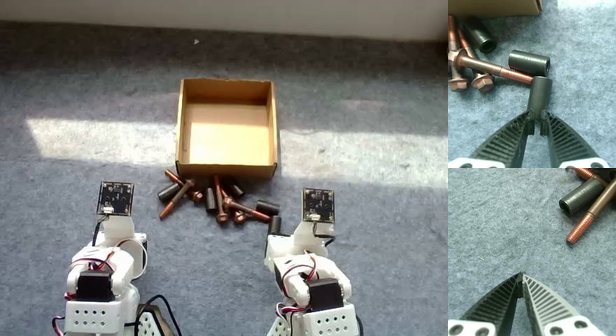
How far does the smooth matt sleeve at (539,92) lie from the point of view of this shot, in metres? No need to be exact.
0.13
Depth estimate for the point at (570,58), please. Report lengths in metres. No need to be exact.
0.14
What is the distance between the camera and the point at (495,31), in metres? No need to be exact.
0.17
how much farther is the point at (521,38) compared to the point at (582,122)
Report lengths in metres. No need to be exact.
0.03
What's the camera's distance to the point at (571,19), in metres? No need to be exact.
0.15
